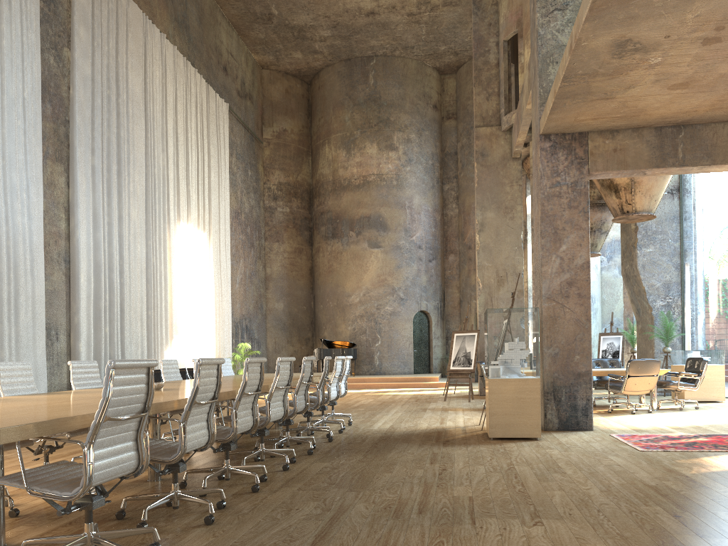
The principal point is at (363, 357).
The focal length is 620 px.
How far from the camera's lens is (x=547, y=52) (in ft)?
26.6

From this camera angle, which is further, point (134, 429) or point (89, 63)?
point (89, 63)

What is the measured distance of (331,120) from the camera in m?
22.6

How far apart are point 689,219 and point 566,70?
930 inches

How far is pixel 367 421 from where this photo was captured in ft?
31.6

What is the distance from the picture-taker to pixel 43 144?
417 inches

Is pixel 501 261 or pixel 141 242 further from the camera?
pixel 501 261

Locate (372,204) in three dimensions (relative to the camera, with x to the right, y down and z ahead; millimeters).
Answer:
(288, -5384, 21973)

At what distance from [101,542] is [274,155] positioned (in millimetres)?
21700

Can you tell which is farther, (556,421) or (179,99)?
(179,99)

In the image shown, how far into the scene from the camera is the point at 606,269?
22.7 m

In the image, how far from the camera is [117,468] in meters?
3.08

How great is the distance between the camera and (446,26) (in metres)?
20.1

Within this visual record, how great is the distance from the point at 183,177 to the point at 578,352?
11442mm

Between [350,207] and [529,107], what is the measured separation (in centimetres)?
1094

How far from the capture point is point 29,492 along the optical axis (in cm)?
282

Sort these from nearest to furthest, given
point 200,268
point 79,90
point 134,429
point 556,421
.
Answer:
point 134,429 < point 556,421 < point 79,90 < point 200,268

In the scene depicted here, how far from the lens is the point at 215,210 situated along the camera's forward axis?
58.3ft

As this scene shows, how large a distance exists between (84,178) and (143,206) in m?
2.16

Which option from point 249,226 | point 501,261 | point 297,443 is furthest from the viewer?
point 249,226

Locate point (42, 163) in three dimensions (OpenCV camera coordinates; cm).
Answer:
(-532, -320, 1033)

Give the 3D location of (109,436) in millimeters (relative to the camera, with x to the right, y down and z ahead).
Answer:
(-1223, 379, 3007)

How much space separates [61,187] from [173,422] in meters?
4.76
